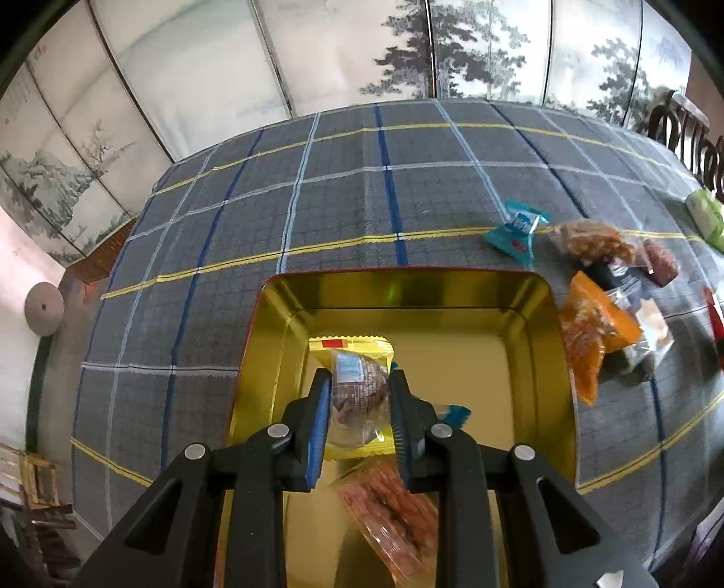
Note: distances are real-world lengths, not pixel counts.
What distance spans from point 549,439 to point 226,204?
0.398 m

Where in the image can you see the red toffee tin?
(407, 294)

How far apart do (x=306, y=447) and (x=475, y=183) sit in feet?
0.936

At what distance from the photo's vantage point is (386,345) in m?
0.122

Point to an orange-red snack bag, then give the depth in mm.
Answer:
(388,511), 121 mm

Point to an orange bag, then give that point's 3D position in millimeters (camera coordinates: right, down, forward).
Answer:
[593,334], at (148, 18, 131)

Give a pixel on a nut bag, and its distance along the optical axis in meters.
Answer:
(588, 239), 0.169 meters

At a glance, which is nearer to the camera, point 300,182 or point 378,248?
point 378,248

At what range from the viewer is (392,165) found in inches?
11.40

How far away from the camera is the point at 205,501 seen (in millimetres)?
49

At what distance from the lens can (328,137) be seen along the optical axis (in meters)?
0.350

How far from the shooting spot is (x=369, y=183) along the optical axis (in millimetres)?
277

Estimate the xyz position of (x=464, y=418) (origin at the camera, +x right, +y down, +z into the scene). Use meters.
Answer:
(0.058, 0.063, 0.141)

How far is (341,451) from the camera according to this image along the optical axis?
0.358 feet

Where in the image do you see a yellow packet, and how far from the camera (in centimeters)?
[350,346], 11.8 centimeters

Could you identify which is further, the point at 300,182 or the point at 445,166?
the point at 300,182

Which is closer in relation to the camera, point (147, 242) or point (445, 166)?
point (445, 166)

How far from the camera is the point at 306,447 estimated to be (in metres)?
0.072

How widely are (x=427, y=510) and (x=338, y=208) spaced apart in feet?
0.861

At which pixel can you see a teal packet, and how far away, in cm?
(516, 228), 19.4 cm

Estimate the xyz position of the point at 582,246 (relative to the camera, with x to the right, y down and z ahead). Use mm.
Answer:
(183, -50, 173)

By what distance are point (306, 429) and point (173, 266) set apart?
11.66 inches

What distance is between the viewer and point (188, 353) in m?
0.213
